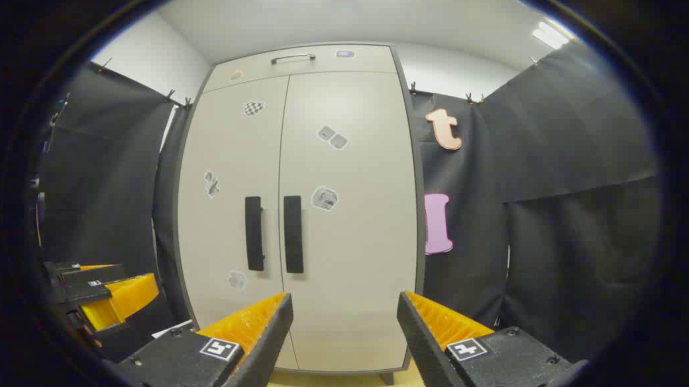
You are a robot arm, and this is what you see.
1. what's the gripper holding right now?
it isn't holding anything, the jaws are open and empty.
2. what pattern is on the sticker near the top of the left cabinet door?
a black and white checkered pattern
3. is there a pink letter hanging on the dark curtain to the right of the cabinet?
yes, there's a pink letter on the dark curtain there.
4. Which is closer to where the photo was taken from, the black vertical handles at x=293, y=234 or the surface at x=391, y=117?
The black vertical handles at x=293, y=234
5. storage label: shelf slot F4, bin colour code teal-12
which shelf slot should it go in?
it should go in shelf slot F4.
